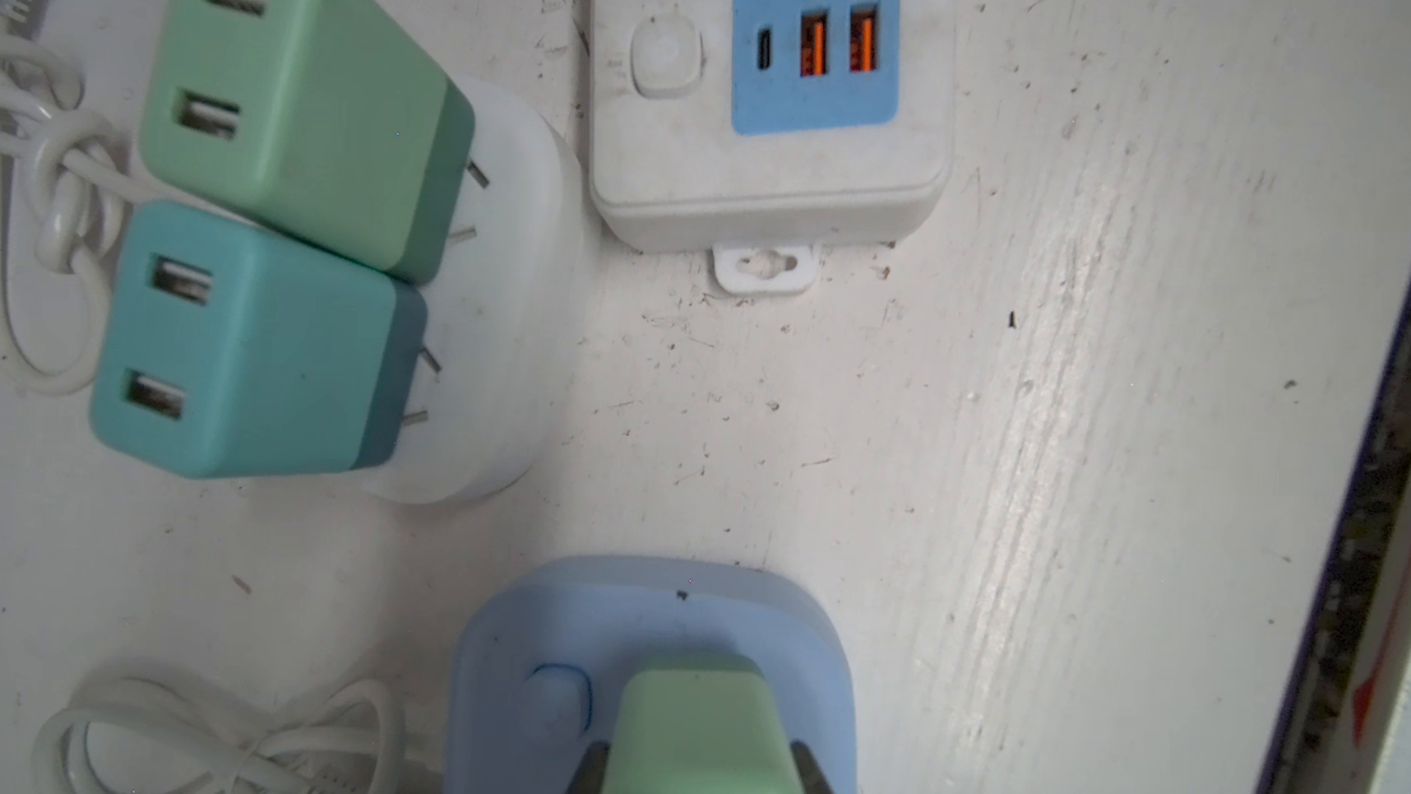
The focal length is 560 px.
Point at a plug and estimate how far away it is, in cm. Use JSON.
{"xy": [307, 121], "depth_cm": 9.0}
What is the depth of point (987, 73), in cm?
13.8
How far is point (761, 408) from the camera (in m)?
0.149
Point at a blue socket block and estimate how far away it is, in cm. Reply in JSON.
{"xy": [264, 341], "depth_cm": 9.2}
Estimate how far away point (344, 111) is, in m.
0.094
